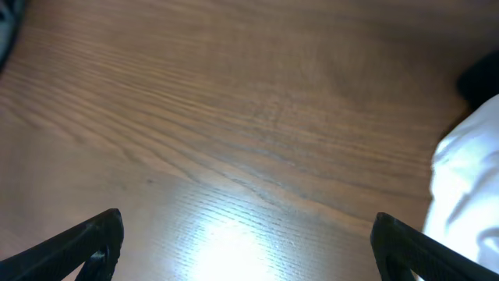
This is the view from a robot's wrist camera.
Operator: In which direction and by how much should the end effector translate sideways to align with the white garment near (461, 225)?
Robot: The horizontal offset in the image from the tool tip to the white garment near (461, 225) is 16.9 cm right.
Operator: How far does the hand have to reach forward to get level with the white garment near (461, 225)?
Robot: The forward distance from the fingertips along the gripper's pointing direction to the white garment near (461, 225) is 8.1 cm.
